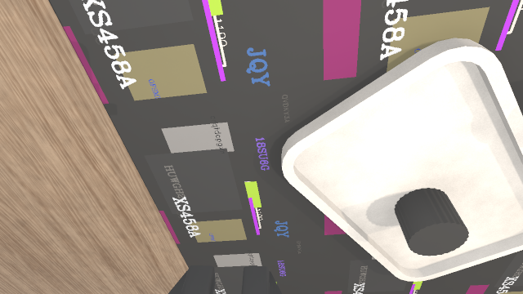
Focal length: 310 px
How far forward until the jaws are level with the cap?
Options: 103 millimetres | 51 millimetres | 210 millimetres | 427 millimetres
103 millimetres
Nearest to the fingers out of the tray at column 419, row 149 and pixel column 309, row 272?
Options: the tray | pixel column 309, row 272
the tray
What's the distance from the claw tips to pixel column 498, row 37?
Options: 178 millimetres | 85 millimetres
178 millimetres
